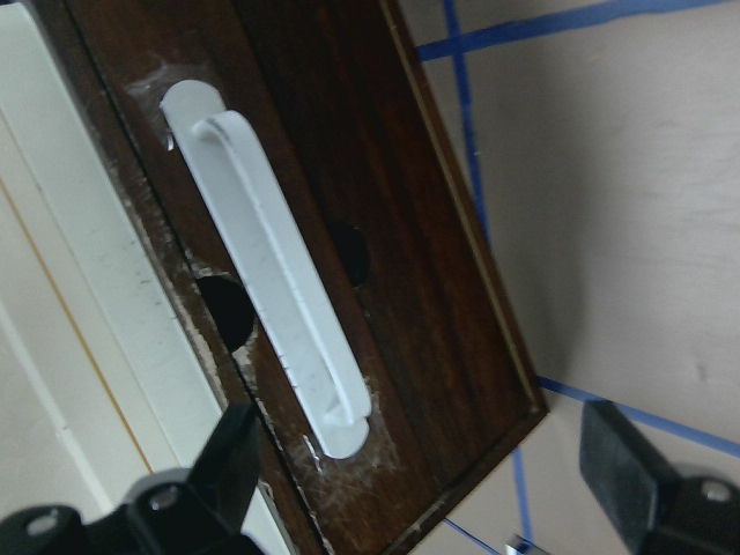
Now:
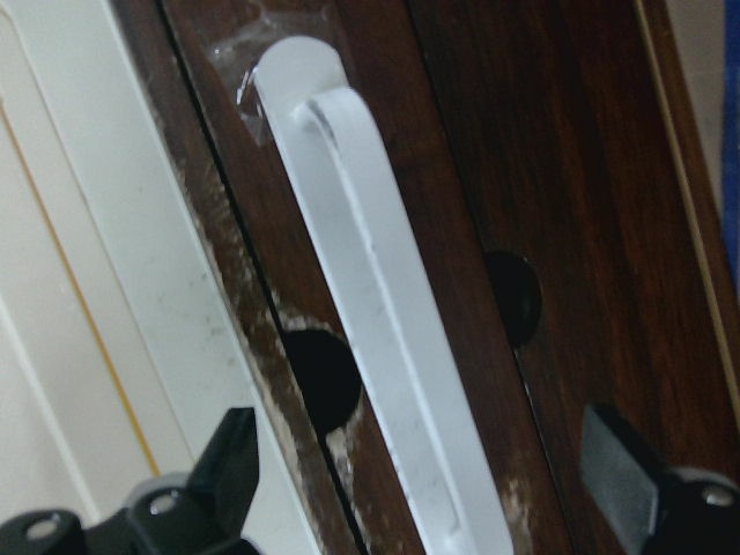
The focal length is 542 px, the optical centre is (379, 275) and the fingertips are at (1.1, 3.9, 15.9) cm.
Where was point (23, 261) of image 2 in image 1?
out of view
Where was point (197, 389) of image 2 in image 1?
[134, 323]
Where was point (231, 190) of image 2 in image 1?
[151, 180]
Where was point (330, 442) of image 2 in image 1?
[236, 355]
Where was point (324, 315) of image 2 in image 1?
[224, 265]
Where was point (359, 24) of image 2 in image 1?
[229, 73]
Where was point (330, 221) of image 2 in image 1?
[223, 199]
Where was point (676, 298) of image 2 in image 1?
[454, 252]
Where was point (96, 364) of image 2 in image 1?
[55, 307]
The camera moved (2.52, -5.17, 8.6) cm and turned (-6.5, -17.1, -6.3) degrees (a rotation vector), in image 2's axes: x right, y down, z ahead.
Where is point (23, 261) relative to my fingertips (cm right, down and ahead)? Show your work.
Same point in image 1: out of view, so can't triangulate
Depth by eye ~ 15.8 cm
Right of the camera = (x - centre x) * depth / focal length = (23 - 379) * 15.8 / 542 = -10.4 cm
Down from the camera = (y - centre y) * depth / focal length = (261 - 275) * 15.8 / 542 = -0.4 cm
From the fingertips = (right, down, depth) - fingertips = (-10.4, -0.4, 15.8) - (1.1, 3.9, 15.9) = (-11.5, -4.3, -0.1) cm
Between the fingers? no
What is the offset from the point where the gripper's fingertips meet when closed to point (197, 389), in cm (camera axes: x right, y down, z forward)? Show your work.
Same point in image 1: (134, 323)
Lens distortion: small
Corrected for the turn = (134, 323) rotated by (6.5, 17.1, 6.3) degrees = (310, 243)
Shift in y = 243 - 389 = -146 px
Pixels from centre = 243 - 275 = -32 px
Depth = (focal length * move down - pixels from centre * move ahead) / shift = (542 * (-5.17) - (-32) * 8.6) / (-146) = (-2802.14 - (-275.2)) / (-146) = -2526.94 / (-146) = 17.3 cm
Right of the camera = (x - centre x) * depth / focal length = (197 - 379) * 17.3 / 542 = -5.8 cm
Down from the camera = (y - centre y) * depth / focal length = (389 - 275) * 17.3 / 542 = 3.6 cm
From the fingertips = (right, down, depth) - fingertips = (-5.8, 3.6, 17.3) - (1.1, 3.9, 15.9) = (-6.9, -0.3, 1.4) cm
Between the fingers? no
